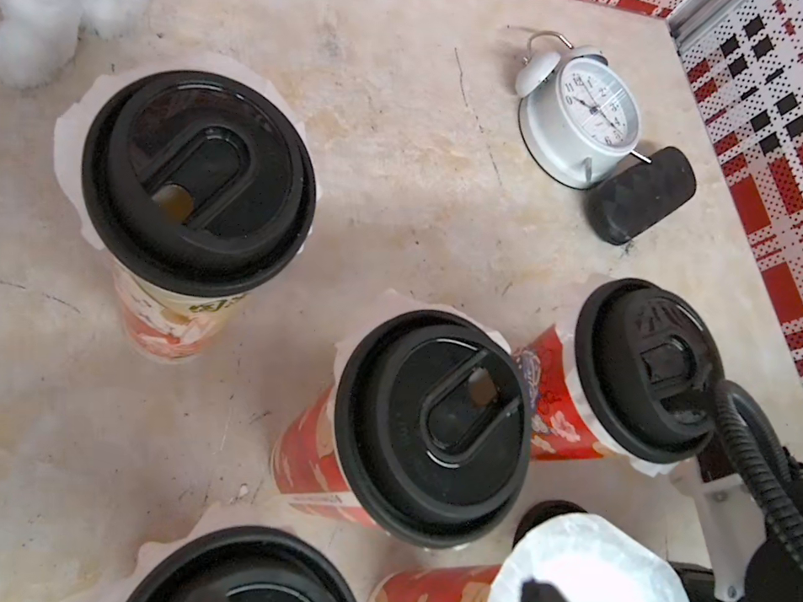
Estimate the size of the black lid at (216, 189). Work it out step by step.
Actual size ≈ 8.7 cm
Edge pixels: (85, 146), (311, 221)
Size in pixels = √((311 − 85)² + (221 − 146)²) = 238 px
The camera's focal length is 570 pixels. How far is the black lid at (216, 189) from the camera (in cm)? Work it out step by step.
Distance = focal length × actual size / size in pixels = 570 × 8.7 / 238 = 20.8 cm
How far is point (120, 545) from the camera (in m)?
0.324
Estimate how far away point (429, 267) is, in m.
0.474
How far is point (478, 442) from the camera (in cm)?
22.4
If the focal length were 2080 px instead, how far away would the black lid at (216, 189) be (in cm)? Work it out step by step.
Distance = focal length × actual size / size in pixels = 2080 × 8.7 / 238 = 76.0 cm
